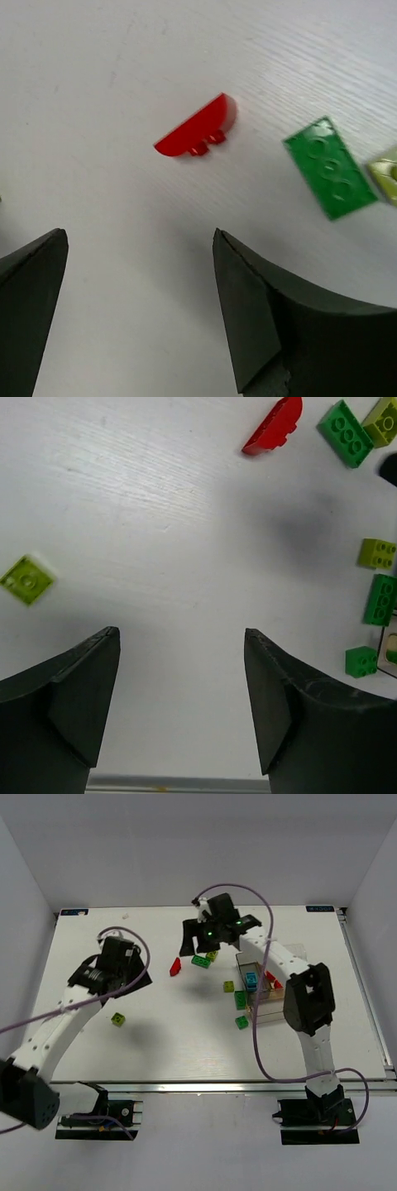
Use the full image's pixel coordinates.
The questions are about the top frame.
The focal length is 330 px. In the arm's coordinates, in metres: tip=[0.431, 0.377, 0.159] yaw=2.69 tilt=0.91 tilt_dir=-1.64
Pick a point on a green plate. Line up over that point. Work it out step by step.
Green plate: pixel (330, 166)
Going straight down, the gripper lands at: (217, 212)
Error right in the image ≈ 0.079 m
Error up in the image ≈ 0.035 m
Image right, in the arm's axes = (cos(yaw), sin(yaw)) = (cos(2.69), sin(2.69)) = (-0.900, 0.436)
Image up, in the arm's axes = (-sin(yaw), cos(yaw)) = (-0.436, -0.900)
Move = error right × image right + error up × image up = 0.079 × (-0.900, 0.436) + 0.035 × (-0.436, -0.900) = (-0.086, 0.003) m
Target = tip + move = (0.431, 0.377) + (-0.086, 0.003) = (0.345, 0.380) m
Length of the move = √((-0.086)² + 0.003²) = 0.086 m
Lined up before moving (within 0.02 m)? 0.086 ≥ 0.02, so no
